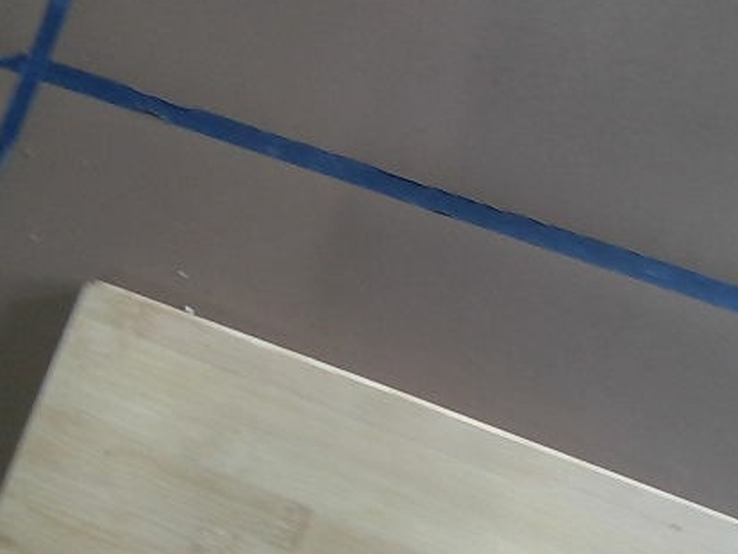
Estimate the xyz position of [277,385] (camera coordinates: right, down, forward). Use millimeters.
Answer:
(-37, 45, 341)

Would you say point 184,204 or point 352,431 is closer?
point 352,431

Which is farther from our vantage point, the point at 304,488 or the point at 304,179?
the point at 304,179

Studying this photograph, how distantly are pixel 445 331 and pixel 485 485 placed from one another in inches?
2.56

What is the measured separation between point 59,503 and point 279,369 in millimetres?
107

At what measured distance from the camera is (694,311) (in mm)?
334

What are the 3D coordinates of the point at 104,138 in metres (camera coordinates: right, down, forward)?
(-0.116, -0.061, 0.372)

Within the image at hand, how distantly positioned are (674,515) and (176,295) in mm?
225

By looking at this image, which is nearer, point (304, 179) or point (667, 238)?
point (667, 238)

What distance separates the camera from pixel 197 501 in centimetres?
33.7

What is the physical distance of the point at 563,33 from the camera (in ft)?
1.148

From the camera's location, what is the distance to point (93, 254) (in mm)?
366

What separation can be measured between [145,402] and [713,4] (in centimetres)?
28.9

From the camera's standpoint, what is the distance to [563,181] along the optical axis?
1.130ft

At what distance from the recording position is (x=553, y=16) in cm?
35.1

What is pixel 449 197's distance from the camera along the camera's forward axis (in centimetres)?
35.1

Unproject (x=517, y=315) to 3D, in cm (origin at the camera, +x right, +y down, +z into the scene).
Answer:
(6.2, 1.6, 34.2)

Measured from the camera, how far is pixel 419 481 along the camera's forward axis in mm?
329

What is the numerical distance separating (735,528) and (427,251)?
165mm

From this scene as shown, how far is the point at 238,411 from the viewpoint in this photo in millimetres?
341

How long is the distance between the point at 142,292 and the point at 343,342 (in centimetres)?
9.1
